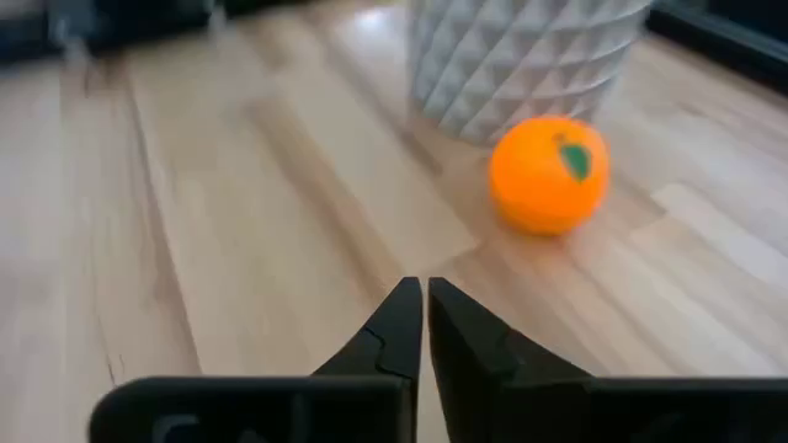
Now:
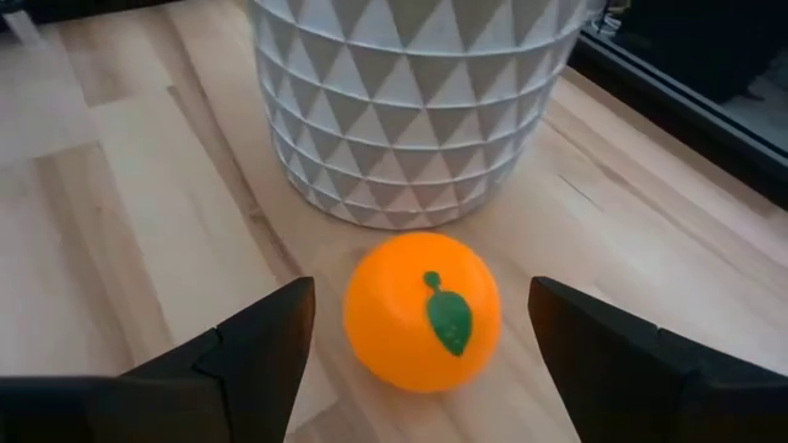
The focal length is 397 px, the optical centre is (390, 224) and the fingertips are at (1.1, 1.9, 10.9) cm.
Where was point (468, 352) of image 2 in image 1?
[588, 182]
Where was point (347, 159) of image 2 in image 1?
[482, 79]
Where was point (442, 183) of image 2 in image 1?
[552, 97]
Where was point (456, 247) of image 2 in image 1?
[573, 124]
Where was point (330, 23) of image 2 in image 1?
out of view
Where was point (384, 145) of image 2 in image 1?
[513, 65]
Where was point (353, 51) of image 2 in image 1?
out of view
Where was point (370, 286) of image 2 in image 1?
[512, 152]
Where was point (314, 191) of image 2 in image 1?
[449, 114]
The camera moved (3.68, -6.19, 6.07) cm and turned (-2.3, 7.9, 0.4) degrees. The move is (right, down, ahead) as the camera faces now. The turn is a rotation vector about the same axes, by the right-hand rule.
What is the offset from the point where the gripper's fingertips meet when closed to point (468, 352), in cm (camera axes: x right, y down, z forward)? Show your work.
Match in image 1: (588, 182)
Lens distortion: small
With the camera's turn undone = (588, 182) rotated by (2.3, -7.9, -0.4) degrees = (524, 167)
Shift in y = 167 − 352 = -185 px
Pixels from centre = 167 − 224 = -57 px
Depth = (focal length × move down − pixels from centre × move ahead) / shift = (397 × (-6.19) − (-57) × 6.07) / (-185) = (-2457.43 − (-345.99)) / (-185) = -2111.44 / (-185) = 11.4 cm
Right of the camera = (x − centre x) × depth / focal length = (468 − 390) × 11.4 / 397 = 2.2 cm
Down from the camera = (y − centre y) × depth / focal length = (352 − 224) × 11.4 / 397 = 3.7 cm
Offset = (right, down, depth) − fingertips = (2.2, 3.7, 11.4) − (1.1, 1.9, 10.9) = (1.1, 1.8, 0.5) cm
Would the fingertips close on that exact spot? no
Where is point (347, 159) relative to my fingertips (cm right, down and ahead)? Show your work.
Match in image 1: (482, 79)
Lens distortion: small
With the camera's turn undone = (482, 79) rotated by (2.3, -7.9, -0.4) degrees = (426, 64)
Shift in y = 64 − 159 = -95 px
Pixels from centre = 64 − 224 = -160 px
Depth = (focal length × move down − pixels from centre × move ahead) / shift = (397 × (-6.19) − (-160) × 6.07) / (-95) = (-2457.43 − (-971.2)) / (-95) = -1486.23 / (-95) = 15.6 cm
Right of the camera = (x − centre x) × depth / focal length = (347 − 390) × 15.6 / 397 = -1.7 cm
Down from the camera = (y − centre y) × depth / focal length = (159 − 224) × 15.6 / 397 = -2.6 cm
Offset = (right, down, depth) − fingertips = (-1.7, -2.6, 15.6) − (1.1, 1.9, 10.9) = (-2.8, -4.5, 4.7) cm
Would the fingertips close on that exact spot? no
